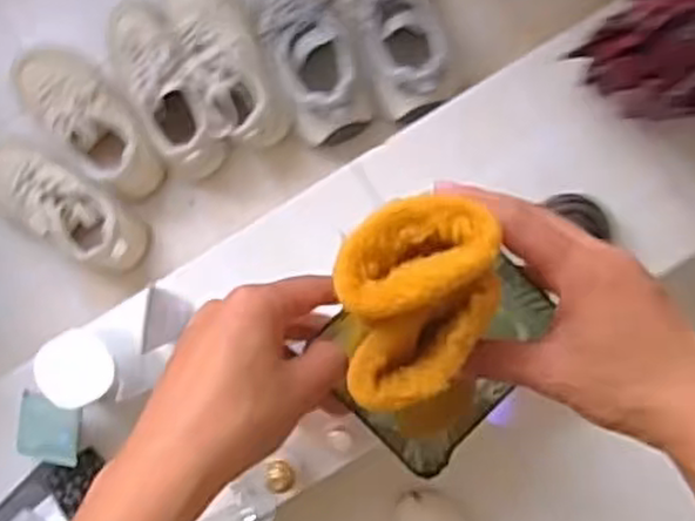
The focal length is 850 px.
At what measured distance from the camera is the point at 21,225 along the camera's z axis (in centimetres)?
101.5

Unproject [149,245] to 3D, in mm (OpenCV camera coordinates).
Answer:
(-246, -18, 1033)

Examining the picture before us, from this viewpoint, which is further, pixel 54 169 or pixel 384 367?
pixel 54 169

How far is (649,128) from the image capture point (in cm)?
90.3

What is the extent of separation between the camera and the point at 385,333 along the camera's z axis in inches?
14.17

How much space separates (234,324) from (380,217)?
76 millimetres

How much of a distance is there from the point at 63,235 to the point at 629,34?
2.109 feet

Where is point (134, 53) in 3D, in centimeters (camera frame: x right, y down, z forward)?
(-26.4, -25.7, 102.3)

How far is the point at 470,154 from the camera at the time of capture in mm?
936

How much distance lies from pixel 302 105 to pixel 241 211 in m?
0.165

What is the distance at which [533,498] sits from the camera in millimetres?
1040

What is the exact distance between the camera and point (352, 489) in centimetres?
104.5

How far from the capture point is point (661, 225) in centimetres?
91.5

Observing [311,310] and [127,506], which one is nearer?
[127,506]

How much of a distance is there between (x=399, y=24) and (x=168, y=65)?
0.886 ft

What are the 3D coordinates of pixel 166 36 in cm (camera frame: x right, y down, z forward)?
(-21.7, -26.8, 99.1)

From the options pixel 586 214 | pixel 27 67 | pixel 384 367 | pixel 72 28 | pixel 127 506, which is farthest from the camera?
pixel 72 28

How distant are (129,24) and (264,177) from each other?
25.3 cm

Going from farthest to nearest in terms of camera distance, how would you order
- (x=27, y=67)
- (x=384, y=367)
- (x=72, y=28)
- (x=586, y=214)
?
(x=72, y=28), (x=27, y=67), (x=586, y=214), (x=384, y=367)

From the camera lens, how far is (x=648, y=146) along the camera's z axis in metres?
0.907

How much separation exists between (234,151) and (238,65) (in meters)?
0.116

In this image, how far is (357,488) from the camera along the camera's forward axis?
104.4 centimetres

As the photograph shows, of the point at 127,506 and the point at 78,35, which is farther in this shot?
the point at 78,35
